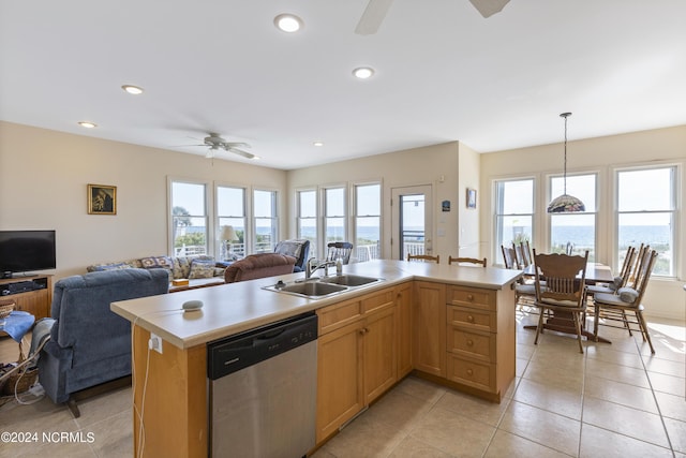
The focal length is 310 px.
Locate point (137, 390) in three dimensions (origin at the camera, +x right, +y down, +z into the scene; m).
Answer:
(-1.09, 0.86, 1.66)

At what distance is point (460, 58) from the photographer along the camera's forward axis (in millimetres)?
2596

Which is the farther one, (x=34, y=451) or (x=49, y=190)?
(x=49, y=190)

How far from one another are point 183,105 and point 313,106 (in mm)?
1480

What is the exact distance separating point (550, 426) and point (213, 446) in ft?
7.17

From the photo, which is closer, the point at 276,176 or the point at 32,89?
the point at 32,89

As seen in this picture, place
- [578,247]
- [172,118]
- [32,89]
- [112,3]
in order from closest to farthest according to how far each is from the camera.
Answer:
1. [112,3]
2. [32,89]
3. [172,118]
4. [578,247]

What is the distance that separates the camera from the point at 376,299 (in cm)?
233

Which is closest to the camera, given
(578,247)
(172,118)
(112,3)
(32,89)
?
(112,3)

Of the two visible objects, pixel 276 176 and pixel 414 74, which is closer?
pixel 414 74

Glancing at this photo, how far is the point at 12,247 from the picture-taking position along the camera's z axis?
3984 millimetres

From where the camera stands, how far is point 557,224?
17.4ft

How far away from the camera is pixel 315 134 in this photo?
187 inches

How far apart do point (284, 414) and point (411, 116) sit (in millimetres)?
3559

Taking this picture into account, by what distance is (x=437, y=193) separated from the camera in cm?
532

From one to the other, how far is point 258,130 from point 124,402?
11.6 feet

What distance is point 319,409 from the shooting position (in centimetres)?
188

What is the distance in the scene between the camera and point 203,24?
214 cm

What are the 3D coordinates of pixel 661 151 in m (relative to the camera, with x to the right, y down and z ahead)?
(4.59, -1.11, 4.49)

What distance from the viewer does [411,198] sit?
18.9 ft

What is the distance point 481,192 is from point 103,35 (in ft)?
19.2

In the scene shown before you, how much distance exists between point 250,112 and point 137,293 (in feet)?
7.88

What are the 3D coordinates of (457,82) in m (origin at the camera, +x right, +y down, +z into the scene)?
(1.11, -1.42, 3.02)
